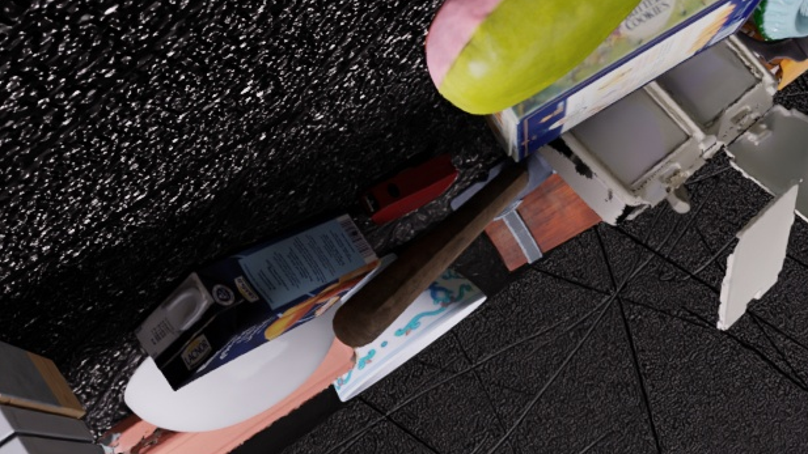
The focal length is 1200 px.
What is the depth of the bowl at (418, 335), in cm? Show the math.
Endpoints: (337, 395), (472, 281)
Real size ≈ 14.4 cm
Apparent size = √((472 − 337)² + (395 − 281)²) = 177 px
Distance from the camera = focal length × real size / apparent size = 1200 × 14.4 / 177 = 97.6 cm
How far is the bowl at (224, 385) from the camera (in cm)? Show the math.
Endpoints: (125, 401), (340, 344)
Real size ≈ 13.8 cm
Apparent size = √((340 − 125)² + (401 − 344)²) = 222 px
Distance from the camera = focal length × real size / apparent size = 1200 × 13.8 / 222 = 74.6 cm
